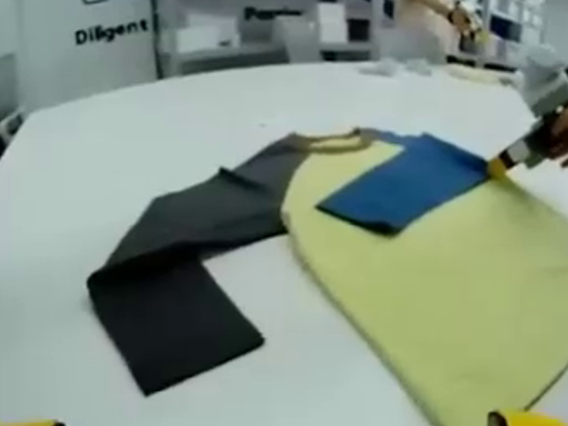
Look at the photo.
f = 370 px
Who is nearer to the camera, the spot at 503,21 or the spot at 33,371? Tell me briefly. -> Looks like the spot at 33,371.
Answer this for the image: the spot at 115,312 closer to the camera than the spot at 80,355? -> No
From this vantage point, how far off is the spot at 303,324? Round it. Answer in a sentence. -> I'd say 0.25 m.
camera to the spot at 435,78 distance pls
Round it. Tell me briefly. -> 1.17 m from the camera.
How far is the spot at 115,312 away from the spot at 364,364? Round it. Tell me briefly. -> 0.18 m or so.
